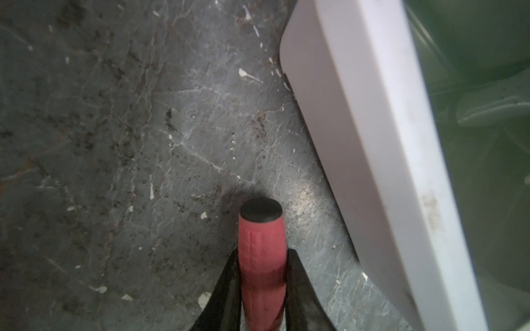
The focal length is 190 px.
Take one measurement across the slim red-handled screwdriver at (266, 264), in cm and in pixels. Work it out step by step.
True size ≈ 1.9 cm
Edge pixels: (239, 264), (285, 264)
Apparent size = 285 - 239 = 46 px
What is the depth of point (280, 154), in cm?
9.0
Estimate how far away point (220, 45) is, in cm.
8.0
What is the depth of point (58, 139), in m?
0.079
